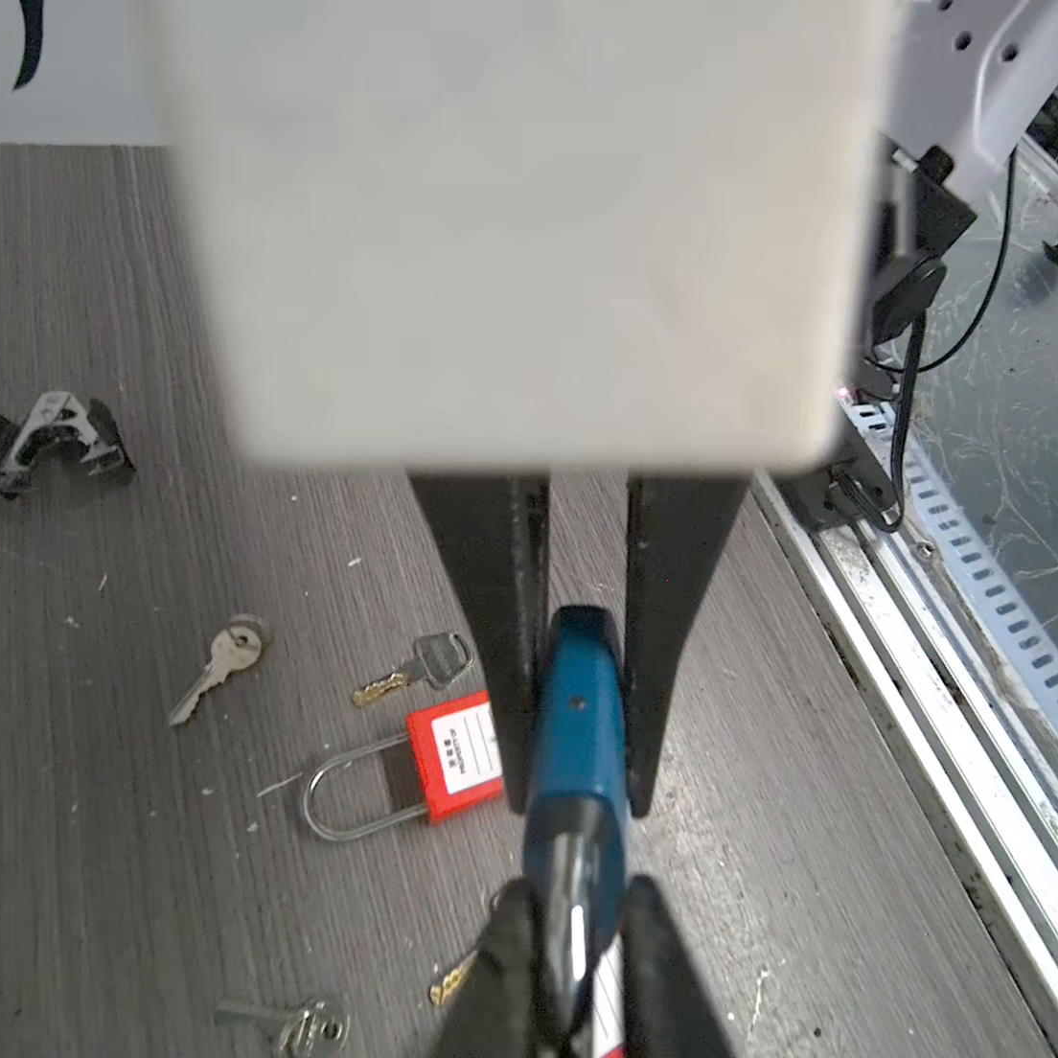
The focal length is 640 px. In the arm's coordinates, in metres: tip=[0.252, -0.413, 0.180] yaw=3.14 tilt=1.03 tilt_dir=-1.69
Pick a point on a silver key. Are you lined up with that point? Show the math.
Silver key: pixel (237, 649)
Where the gripper would land, going straight down: (571, 921)
Error right in the image ~ -0.109 m
Error up in the image ~ 0.103 m
Image right, in the arm's axes = (cos(yaw), sin(yaw)) = (cos(3.14), sin(3.14)) = (-1.000, 0.002)
Image up, in the arm's axes = (-sin(yaw), cos(yaw)) = (-0.002, -1.000)
Move = error right * image right + error up * image up = -0.109 * (-1.000, 0.002) + 0.103 * (-0.002, -1.000) = (0.109, -0.103) m
New position = tip + move = (0.252, -0.413) + (0.109, -0.103) = (0.361, -0.516) m
Distance to move = sqrt(0.109**2 + (-0.103)**2) = 0.150 m
Lined up (within 0.02 m)? 0.150 >= 0.02, so no
